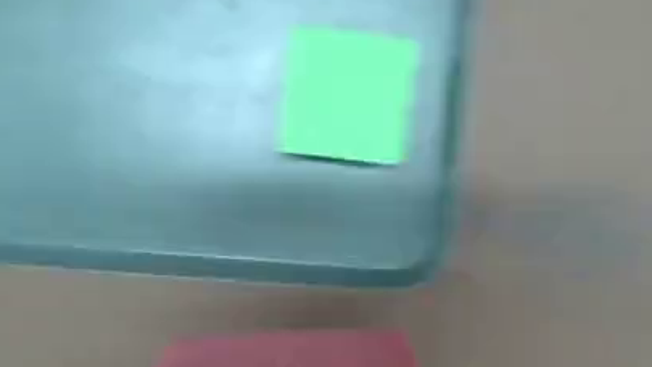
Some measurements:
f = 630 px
1. How wide must the gripper open to fit around the green block located at x=348, y=103?
6 cm, roughly.
